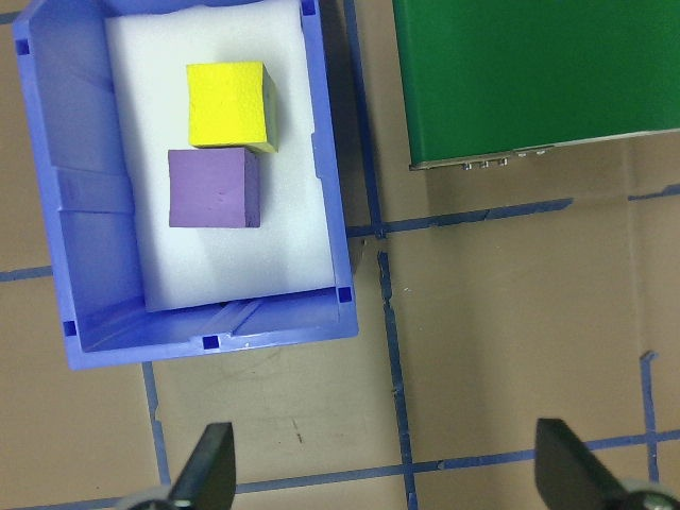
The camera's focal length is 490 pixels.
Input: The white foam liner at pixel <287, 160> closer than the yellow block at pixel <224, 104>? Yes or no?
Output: No
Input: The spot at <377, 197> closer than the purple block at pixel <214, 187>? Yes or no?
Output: No
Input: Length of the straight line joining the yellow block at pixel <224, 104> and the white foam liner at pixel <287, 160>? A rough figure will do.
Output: Looks like 8 cm.
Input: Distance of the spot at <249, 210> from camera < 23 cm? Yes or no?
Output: No
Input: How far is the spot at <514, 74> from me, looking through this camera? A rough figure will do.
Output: Around 38 cm.
